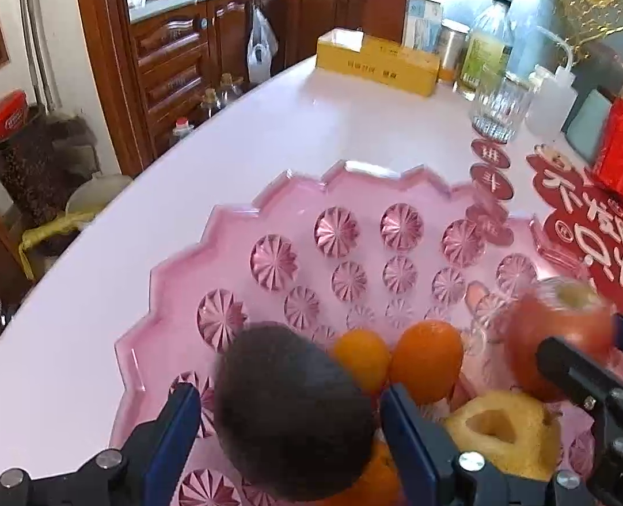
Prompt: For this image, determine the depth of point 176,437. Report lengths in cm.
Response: About 8 cm

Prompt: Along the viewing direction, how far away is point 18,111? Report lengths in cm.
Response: About 71 cm

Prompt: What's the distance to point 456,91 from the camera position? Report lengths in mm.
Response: About 522 mm

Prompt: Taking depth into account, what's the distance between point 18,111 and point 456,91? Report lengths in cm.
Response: About 111 cm

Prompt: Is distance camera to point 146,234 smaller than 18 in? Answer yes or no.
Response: Yes

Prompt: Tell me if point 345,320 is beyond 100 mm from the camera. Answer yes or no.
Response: Yes

